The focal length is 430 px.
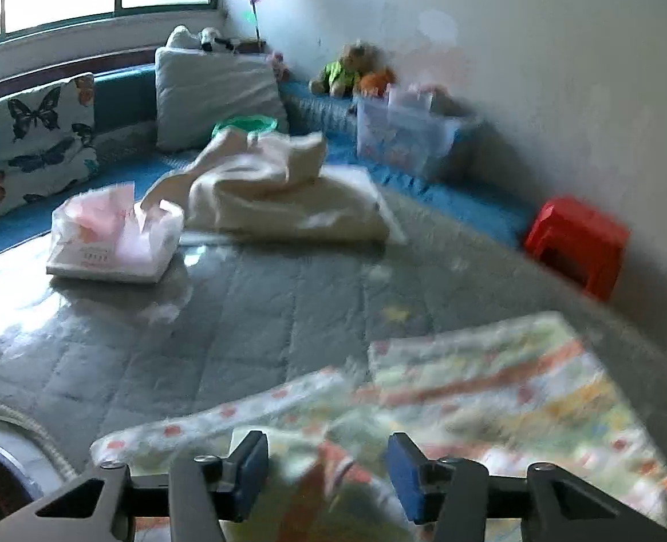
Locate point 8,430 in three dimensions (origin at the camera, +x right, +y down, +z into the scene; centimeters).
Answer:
(-21.0, 9.3, 20.0)

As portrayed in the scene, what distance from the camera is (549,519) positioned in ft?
0.20

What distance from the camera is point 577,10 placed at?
1060 mm

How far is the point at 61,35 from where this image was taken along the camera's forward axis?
1.71 meters

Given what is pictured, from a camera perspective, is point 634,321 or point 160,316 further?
point 634,321

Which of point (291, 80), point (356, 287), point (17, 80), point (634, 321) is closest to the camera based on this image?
point (356, 287)

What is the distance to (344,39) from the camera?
181.5cm

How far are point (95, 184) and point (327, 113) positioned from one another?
0.99 meters

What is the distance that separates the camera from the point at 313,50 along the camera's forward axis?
197.1cm

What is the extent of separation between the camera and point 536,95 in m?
1.30

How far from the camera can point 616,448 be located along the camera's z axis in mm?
216

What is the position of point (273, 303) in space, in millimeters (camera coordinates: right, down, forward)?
(-46, 25, 330)

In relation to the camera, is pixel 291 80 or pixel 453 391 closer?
pixel 453 391

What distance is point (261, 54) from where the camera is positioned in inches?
86.14

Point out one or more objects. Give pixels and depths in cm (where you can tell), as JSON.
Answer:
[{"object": "clear storage box", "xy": [407, 125]}, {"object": "pink-and-white plastic bag", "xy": [114, 233], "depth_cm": 31.8}, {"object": "patterned garment", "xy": [486, 394], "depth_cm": 25.5}, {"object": "grey pillow", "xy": [211, 90], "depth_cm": 167.6}, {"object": "glass-topped quilted table", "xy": [211, 324]}, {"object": "red stool", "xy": [577, 245], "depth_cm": 109.0}]

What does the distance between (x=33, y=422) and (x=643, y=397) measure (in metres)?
0.46

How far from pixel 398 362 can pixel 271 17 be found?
2.38 metres

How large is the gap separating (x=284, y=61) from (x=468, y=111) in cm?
112.1
